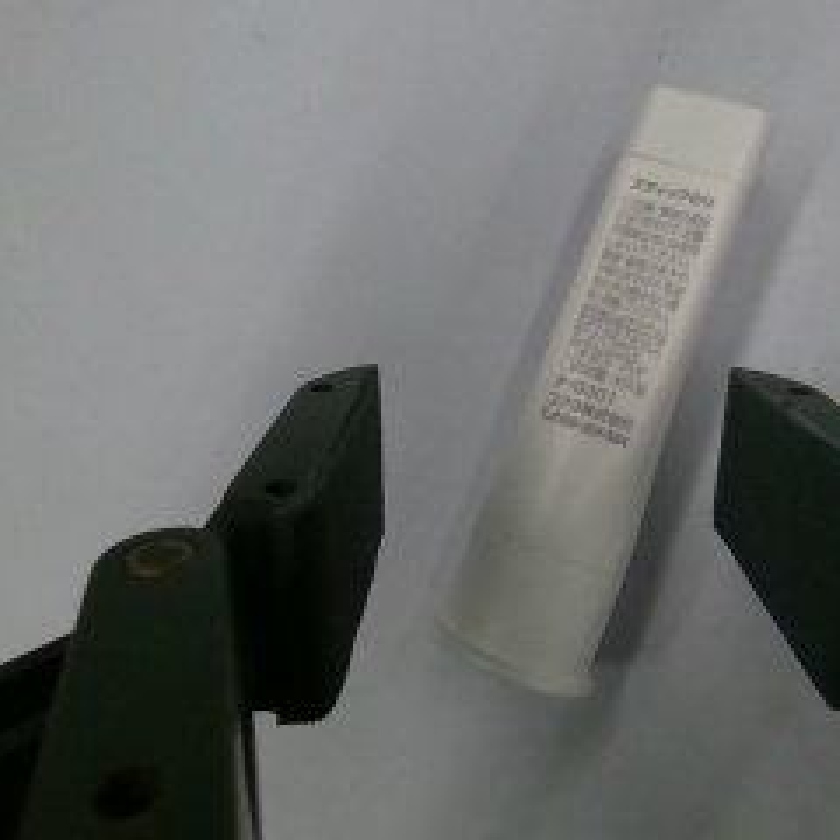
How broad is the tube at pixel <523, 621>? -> around 1.9 cm
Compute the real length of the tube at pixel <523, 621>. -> around 8.9 cm
